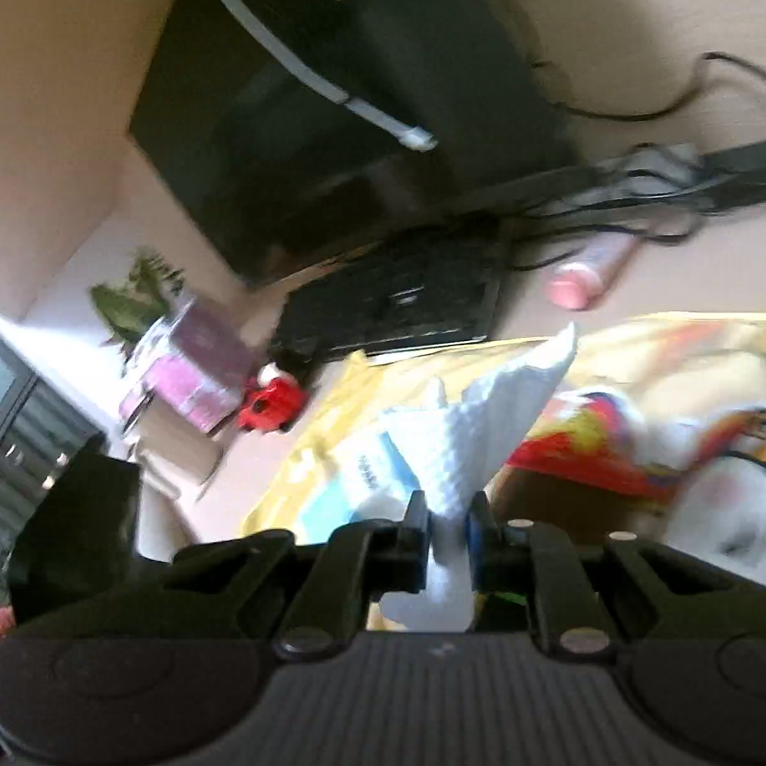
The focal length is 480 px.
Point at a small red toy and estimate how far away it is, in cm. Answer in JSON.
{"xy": [269, 408], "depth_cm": 51.4}
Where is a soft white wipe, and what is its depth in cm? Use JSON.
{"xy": [452, 445], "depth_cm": 12.7}
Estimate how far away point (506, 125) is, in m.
0.299
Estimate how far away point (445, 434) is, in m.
0.128
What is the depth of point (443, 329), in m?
0.415
